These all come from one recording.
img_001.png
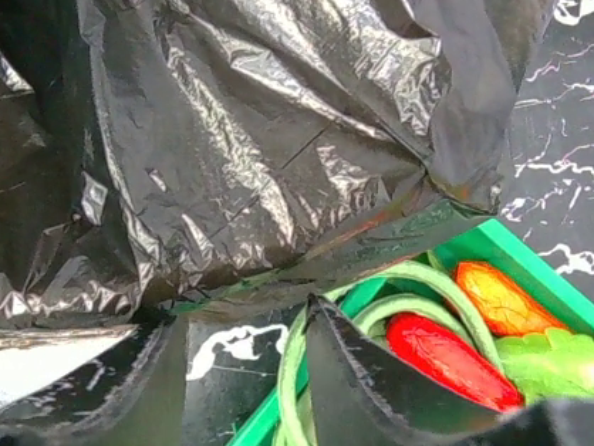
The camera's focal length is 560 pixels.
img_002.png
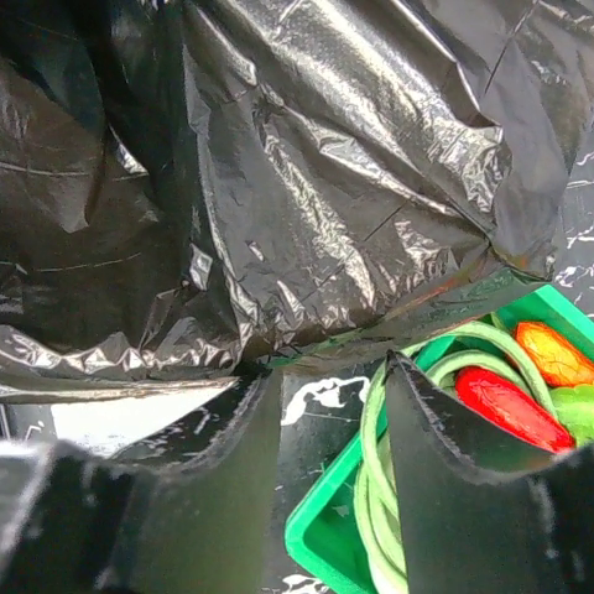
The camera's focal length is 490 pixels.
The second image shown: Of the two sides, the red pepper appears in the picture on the right.
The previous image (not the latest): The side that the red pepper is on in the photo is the right.
